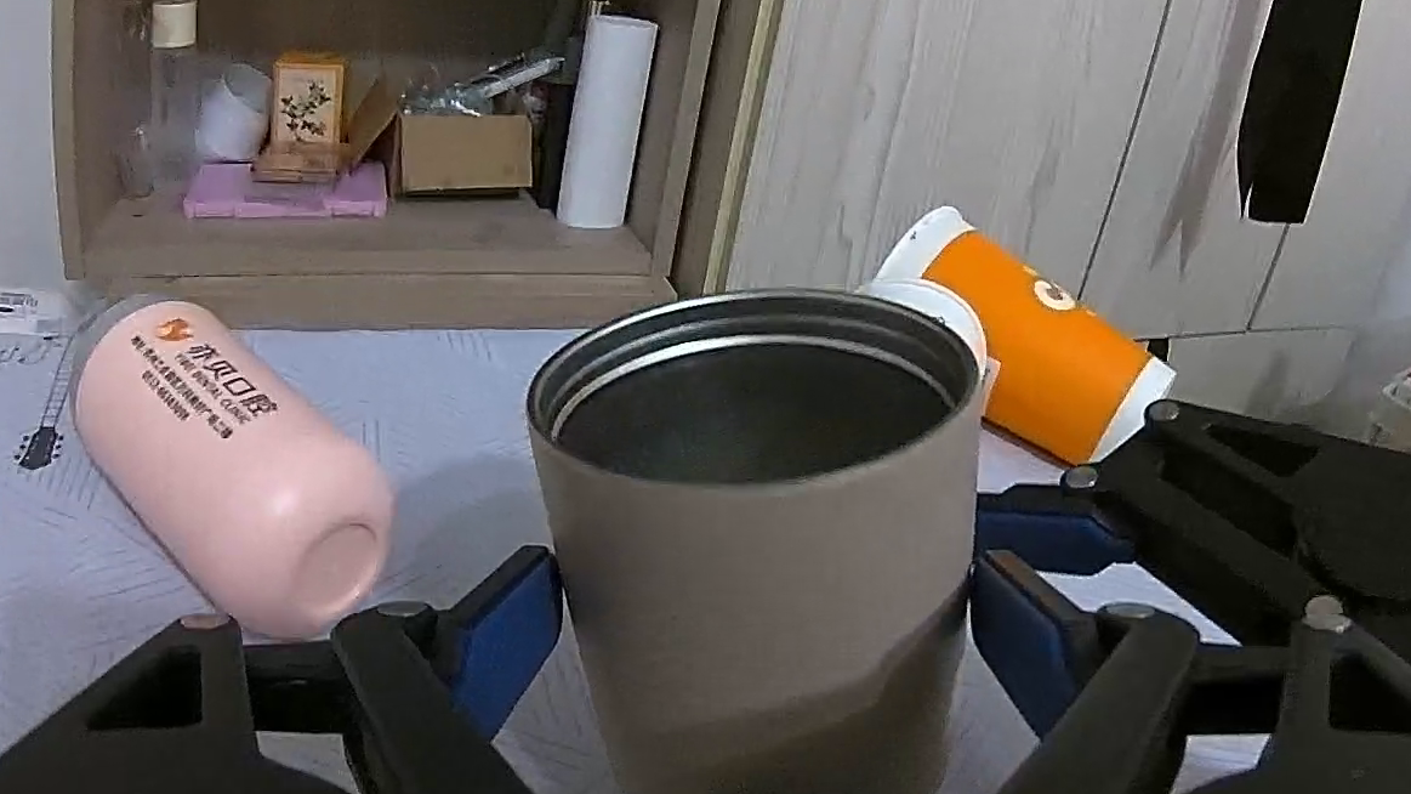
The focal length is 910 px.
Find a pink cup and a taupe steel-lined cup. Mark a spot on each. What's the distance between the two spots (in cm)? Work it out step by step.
Pink cup: pixel (231, 459), depth ≈ 19.6 cm
Taupe steel-lined cup: pixel (754, 551), depth ≈ 11.0 cm
Difference in the image plane ≈ 13.0 cm
Depth difference = 19.6 - 11.0 = 8.6 cm
Total distance = √(difference in the image plane² + depth difference²) = √(13.0² + 8.6²) = 15.6 cm
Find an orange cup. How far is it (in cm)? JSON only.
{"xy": [1027, 344], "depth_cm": 38.6}
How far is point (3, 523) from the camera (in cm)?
21.2
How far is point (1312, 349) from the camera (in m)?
1.204
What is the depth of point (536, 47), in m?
0.871
